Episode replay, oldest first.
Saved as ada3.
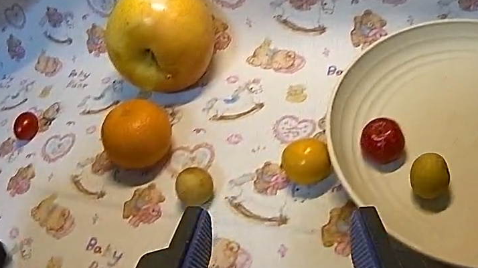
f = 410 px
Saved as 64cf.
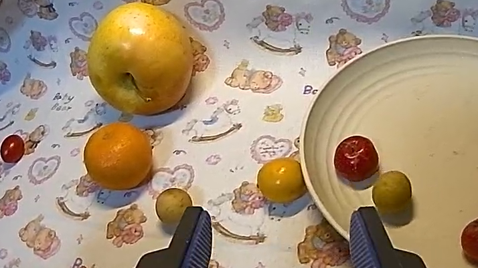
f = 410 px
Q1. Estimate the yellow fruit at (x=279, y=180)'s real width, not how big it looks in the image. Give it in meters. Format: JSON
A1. {"value_m": 0.028}

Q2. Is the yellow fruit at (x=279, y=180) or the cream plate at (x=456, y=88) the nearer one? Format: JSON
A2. {"value": "yellow fruit"}

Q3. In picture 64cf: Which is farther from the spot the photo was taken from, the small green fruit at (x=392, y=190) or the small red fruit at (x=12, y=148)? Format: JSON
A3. {"value": "small red fruit"}

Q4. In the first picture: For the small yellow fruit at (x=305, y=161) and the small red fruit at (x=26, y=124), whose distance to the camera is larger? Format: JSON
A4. {"value": "small red fruit"}

